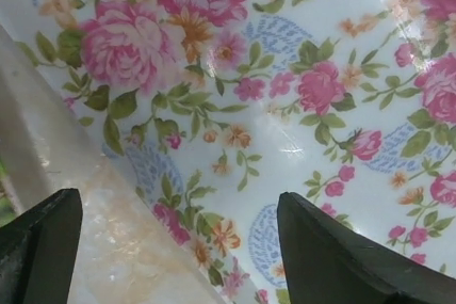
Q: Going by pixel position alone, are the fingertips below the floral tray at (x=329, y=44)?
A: yes
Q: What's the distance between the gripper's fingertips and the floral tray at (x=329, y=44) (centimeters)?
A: 7.6 centimeters
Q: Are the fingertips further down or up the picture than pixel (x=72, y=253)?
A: up
